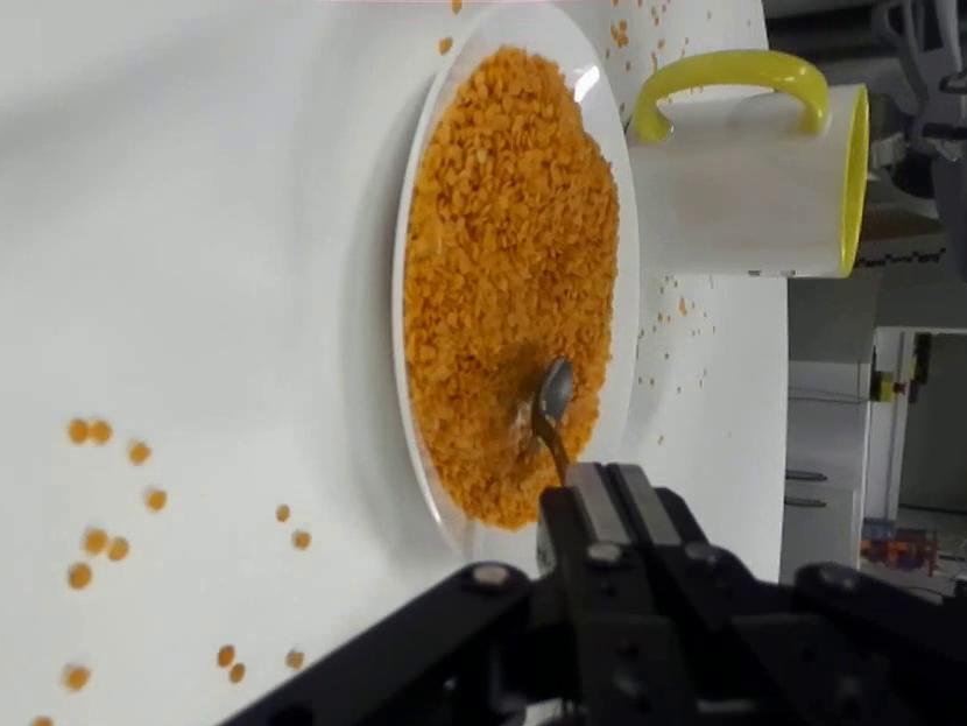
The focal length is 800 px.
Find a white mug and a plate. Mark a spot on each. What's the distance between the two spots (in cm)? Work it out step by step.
White mug: at (748, 184), depth ~ 33.5 cm
Plate: at (557, 44), depth ~ 26.4 cm
Difference in the image plane ~ 9.3 cm
Depth difference = 33.5 - 26.4 = 7.1 cm
Distance = sqrt(difference in the image plane**2 + depth difference**2) = sqrt(9.3**2 + 7.1**2) = 11.7 cm
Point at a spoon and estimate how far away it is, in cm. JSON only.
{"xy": [557, 386], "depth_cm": 27.8}
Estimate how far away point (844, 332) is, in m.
2.224
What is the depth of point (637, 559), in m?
0.122
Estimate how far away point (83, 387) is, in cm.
14.1
